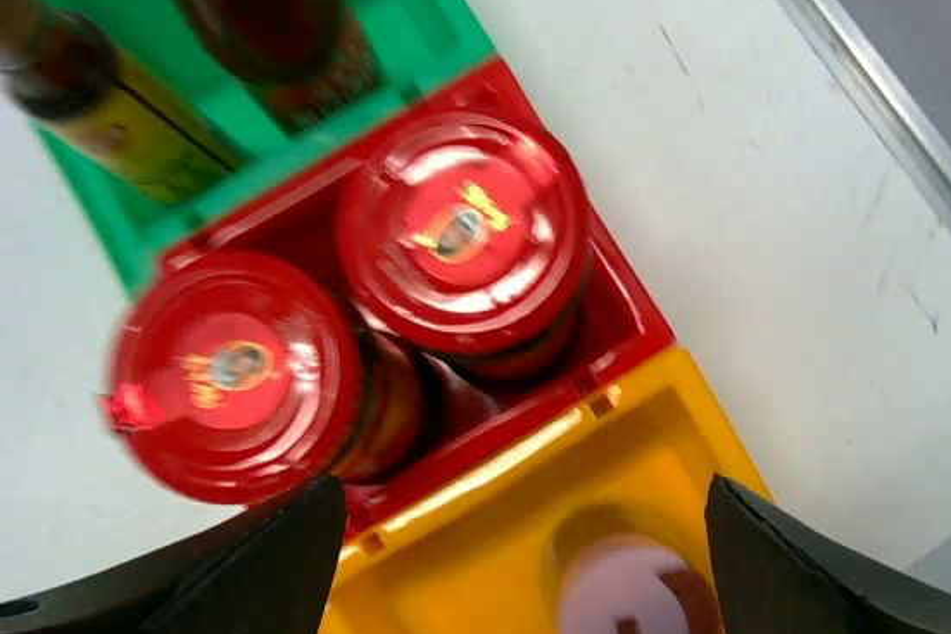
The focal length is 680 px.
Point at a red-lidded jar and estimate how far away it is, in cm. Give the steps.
Position in the image: (466, 216)
Opposite edges: (341, 212), (589, 266)
Size in pixels = sqrt((589 - 341)**2 + (266 - 212)**2) = 254 px
Physical size ~ 6.6 cm
Distance from the camera = focal length * physical size / size in pixels = 680 * 6.6 / 254 = 17.7 cm
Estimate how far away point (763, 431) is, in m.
0.303
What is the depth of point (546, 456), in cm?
22.9
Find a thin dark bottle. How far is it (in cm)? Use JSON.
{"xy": [71, 78], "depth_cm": 20.7}
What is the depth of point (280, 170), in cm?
23.7
